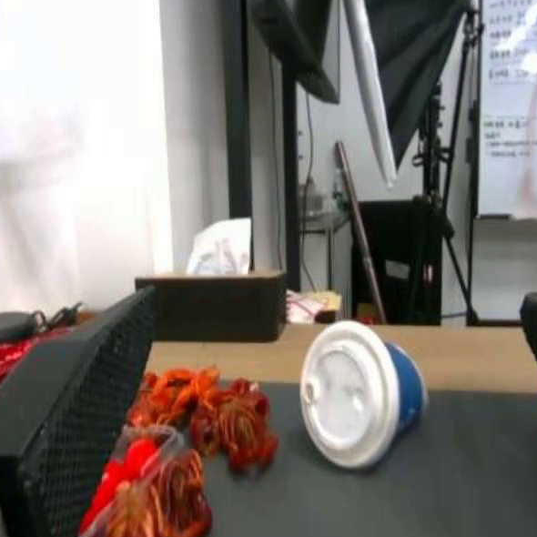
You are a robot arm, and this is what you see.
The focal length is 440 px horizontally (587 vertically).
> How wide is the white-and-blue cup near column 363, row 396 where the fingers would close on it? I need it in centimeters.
11.1 cm
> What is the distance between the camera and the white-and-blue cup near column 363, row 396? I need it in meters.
0.346 m or so.
